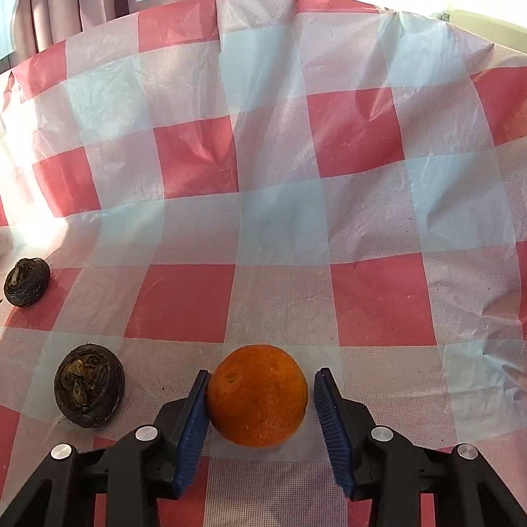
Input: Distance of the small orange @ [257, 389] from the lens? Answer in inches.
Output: about 3.8 in
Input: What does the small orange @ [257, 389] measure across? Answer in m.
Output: about 0.036 m
